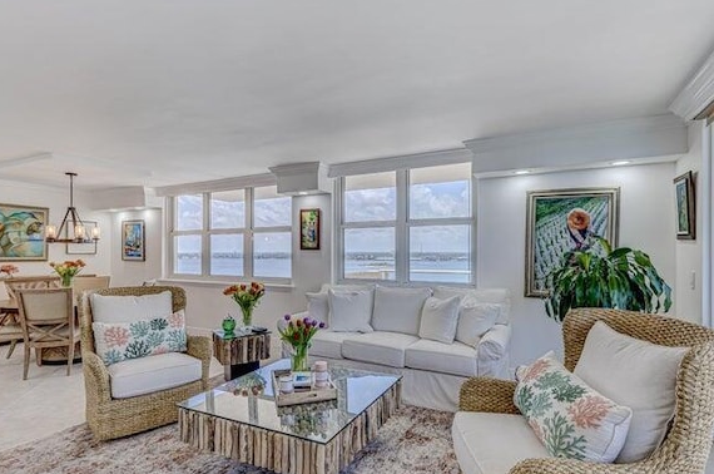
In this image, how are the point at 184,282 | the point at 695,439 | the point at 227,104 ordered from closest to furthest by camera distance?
the point at 695,439 → the point at 227,104 → the point at 184,282

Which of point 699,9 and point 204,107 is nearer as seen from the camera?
point 699,9

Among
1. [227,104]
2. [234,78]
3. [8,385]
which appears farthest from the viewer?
[8,385]

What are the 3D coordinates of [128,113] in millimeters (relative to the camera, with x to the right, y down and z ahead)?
(-1681, -906, 3079)

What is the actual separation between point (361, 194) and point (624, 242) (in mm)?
2712

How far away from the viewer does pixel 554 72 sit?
2411 mm

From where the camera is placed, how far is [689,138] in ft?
10.0

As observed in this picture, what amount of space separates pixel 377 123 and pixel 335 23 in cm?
151

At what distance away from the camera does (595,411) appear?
1.52 metres

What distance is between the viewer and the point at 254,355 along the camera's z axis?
3.59 metres

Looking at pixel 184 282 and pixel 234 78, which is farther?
pixel 184 282

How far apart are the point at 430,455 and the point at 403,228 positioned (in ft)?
8.49

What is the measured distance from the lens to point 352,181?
5084 mm

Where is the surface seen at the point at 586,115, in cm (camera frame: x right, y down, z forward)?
(173, -91, 317)

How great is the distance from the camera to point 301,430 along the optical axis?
204 cm

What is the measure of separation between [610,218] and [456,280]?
1515 mm

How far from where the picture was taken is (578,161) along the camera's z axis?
11.4 ft

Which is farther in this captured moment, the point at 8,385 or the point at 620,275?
the point at 8,385

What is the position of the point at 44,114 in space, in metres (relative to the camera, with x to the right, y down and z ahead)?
(-2.30, -0.90, 3.08)

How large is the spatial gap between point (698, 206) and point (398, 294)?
7.92 ft

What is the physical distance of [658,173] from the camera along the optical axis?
11.4 feet

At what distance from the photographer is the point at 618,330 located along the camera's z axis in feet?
6.56

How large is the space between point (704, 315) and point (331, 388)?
241 cm
